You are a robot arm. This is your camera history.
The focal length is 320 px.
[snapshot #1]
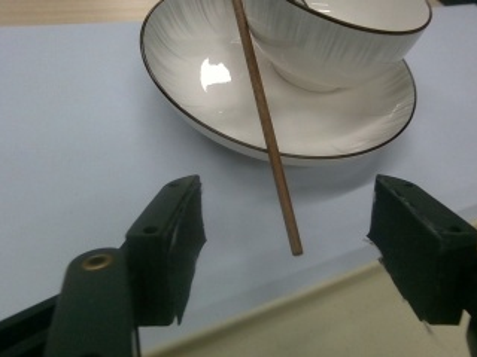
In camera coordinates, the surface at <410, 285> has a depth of 77 millimeters.
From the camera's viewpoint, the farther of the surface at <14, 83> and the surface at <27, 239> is the surface at <14, 83>.
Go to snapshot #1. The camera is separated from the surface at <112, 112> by 197 millimeters.
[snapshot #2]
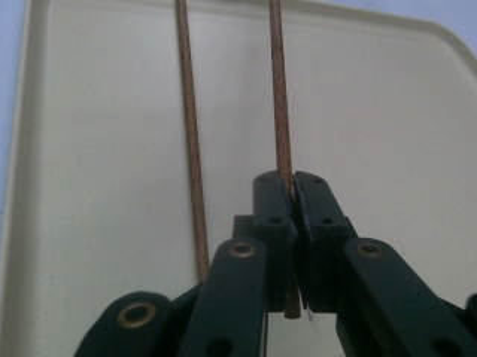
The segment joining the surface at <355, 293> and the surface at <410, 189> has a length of 173 millimeters.
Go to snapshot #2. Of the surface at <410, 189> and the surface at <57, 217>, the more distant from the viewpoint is the surface at <410, 189>.
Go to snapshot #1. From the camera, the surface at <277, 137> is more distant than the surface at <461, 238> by 132 millimeters.
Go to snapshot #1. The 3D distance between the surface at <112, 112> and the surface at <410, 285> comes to 180 millimeters.
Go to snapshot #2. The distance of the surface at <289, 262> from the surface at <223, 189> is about 97 millimeters.
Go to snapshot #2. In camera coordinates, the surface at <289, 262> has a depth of 79 millimeters.
